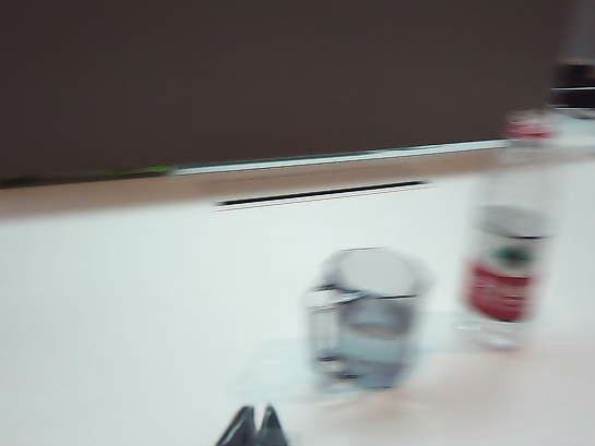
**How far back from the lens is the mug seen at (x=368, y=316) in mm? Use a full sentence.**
The camera depth at the mug seen at (x=368, y=316) is 398 mm.

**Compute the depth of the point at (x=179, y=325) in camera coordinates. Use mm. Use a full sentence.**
In this image, the depth of the point at (x=179, y=325) is roughly 504 mm.

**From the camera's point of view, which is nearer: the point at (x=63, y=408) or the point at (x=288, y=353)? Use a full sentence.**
Between the point at (x=63, y=408) and the point at (x=288, y=353), the one more in the foreground is the point at (x=63, y=408).

